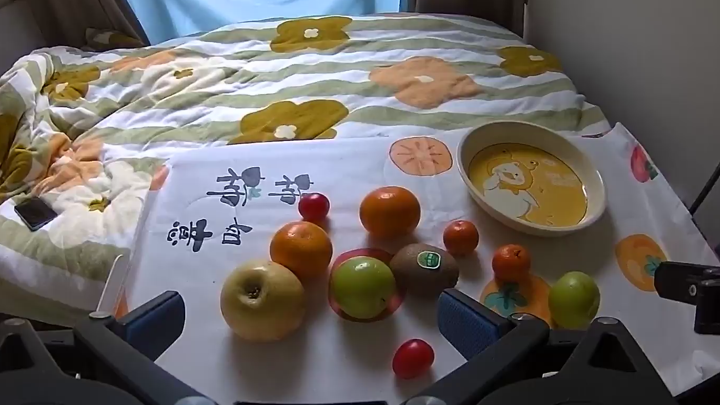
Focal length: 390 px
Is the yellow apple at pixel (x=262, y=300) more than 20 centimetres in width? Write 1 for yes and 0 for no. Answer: 0
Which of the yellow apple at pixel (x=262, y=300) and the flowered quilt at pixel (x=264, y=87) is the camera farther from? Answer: the flowered quilt
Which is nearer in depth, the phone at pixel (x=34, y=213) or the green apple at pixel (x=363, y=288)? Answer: the green apple
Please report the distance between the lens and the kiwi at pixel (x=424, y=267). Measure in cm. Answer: 33.0 centimetres
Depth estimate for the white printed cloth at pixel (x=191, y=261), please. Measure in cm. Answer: 40.1 centimetres
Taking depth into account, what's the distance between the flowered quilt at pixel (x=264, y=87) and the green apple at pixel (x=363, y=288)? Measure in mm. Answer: 834 millimetres
